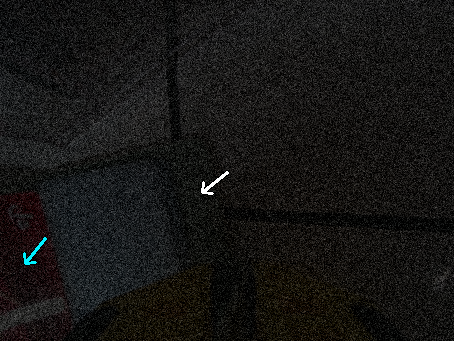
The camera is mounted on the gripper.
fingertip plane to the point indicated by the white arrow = 13mm
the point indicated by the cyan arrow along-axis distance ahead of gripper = 15mm
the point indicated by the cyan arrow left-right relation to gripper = Left
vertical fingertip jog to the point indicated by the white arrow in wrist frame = Up: 25mm
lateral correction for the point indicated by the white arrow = Left
